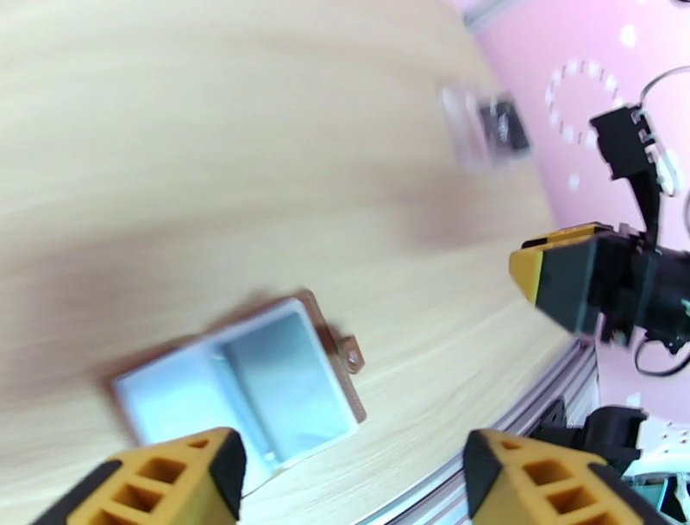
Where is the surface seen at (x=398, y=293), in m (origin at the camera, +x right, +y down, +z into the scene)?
(0.041, 0.020, 0.305)

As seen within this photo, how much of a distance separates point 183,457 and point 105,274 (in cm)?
16.0

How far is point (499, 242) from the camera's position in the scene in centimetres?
41.9

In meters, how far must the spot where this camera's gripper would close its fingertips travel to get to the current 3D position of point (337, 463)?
0.174

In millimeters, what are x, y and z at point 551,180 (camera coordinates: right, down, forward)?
(386, -169, 598)

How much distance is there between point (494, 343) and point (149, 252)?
1.120ft

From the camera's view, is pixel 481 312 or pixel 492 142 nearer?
pixel 481 312

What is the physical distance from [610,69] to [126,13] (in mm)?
733

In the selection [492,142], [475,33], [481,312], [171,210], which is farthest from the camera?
[475,33]

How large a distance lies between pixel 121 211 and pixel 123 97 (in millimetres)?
93

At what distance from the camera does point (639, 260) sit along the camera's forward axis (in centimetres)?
15.4

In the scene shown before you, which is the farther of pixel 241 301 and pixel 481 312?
pixel 481 312

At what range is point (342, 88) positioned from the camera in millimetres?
327

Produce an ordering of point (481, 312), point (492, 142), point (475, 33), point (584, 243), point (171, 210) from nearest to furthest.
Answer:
point (584, 243) < point (171, 210) < point (481, 312) < point (492, 142) < point (475, 33)

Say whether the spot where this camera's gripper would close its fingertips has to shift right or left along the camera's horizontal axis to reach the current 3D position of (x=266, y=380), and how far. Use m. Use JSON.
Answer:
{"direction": "left", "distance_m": 0.053}

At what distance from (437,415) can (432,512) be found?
0.099 metres

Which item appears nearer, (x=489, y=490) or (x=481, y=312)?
(x=489, y=490)

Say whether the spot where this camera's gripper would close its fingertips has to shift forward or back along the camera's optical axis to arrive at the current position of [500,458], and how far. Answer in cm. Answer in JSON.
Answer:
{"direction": "back", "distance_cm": 1.9}

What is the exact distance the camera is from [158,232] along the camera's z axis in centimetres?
20.5

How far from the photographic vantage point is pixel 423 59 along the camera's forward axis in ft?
1.423

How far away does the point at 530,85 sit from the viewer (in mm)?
582

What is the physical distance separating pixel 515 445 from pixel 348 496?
0.674 feet

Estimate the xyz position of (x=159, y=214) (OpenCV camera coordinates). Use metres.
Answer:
(-0.122, -0.035, 0.207)

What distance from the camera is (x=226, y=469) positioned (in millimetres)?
81

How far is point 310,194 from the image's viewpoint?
0.277 m

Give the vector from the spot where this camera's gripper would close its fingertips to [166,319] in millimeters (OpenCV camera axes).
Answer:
(-113, -19, 107)

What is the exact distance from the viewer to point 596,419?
305mm
